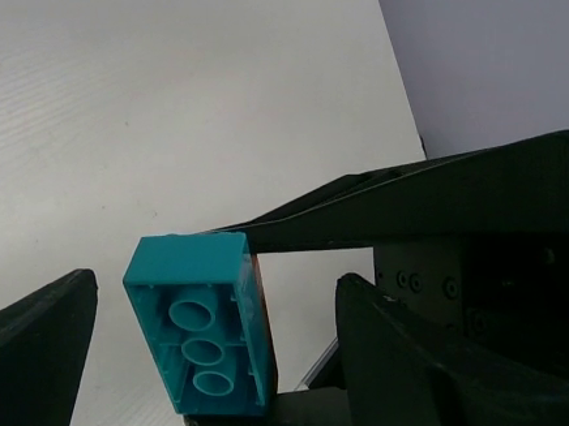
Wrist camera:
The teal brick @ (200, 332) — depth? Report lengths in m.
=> Looks like 0.143 m.
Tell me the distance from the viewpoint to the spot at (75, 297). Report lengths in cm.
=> Around 12.5 cm.
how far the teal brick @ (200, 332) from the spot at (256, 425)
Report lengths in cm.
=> About 4.1 cm, straight-line.
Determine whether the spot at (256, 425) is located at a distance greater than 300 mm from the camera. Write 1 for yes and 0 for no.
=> 0
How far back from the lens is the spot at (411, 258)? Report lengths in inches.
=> Depth: 7.2 in.
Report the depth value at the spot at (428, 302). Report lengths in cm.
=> Roughly 17.6 cm from the viewpoint.
